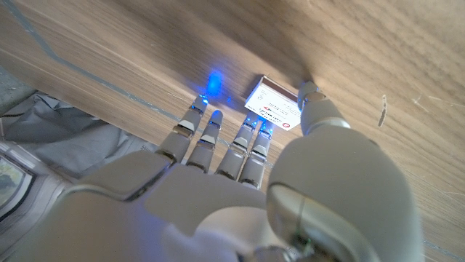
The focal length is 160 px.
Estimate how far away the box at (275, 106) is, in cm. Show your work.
Actual size ≈ 3.5 cm
Edge pixels: (268, 120), (286, 89)
Size in the image = √((286 − 268)² + (120 − 89)²) = 36 px
Depth = focal length × actual size / size in the image = 160 × 3.5 / 36 = 15.6 cm
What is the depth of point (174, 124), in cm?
30.6
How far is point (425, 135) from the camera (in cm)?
13.4
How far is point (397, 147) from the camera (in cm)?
15.7
